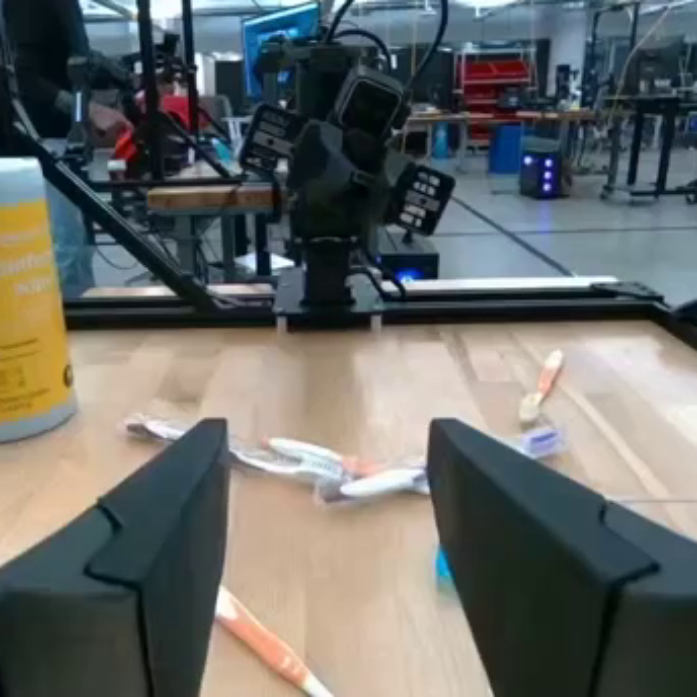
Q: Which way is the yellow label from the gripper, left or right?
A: Left.
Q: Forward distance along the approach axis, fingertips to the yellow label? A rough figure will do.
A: 37 centimeters.
